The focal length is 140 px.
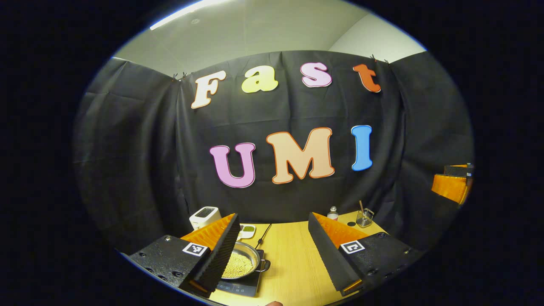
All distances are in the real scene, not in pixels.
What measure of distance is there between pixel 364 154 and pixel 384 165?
0.219 metres

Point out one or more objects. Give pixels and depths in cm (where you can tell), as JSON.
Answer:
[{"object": "toaster", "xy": [204, 217], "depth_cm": 62.5}, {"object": "induction cooktop", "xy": [242, 285]}, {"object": "pot", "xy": [240, 264]}]

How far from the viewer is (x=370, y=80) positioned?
65.2 centimetres

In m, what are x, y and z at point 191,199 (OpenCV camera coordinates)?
(-0.597, 0.370, 0.812)

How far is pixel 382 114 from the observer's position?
0.677 m

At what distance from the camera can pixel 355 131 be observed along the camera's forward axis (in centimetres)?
71.2

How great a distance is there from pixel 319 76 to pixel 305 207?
37.90 inches

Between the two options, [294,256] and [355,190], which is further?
[355,190]

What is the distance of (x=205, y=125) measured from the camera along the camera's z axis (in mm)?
791

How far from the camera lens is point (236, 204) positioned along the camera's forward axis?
0.795 metres

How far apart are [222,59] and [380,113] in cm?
133.7

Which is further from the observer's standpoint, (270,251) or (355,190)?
(355,190)

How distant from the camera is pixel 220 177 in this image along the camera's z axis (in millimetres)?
792

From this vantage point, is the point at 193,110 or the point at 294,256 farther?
the point at 193,110

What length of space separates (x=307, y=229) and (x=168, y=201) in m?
0.906

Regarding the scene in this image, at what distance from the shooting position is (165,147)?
2.337 feet

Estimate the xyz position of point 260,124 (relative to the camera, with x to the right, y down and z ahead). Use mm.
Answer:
(-77, -200, 762)

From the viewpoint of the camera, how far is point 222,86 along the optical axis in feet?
2.531
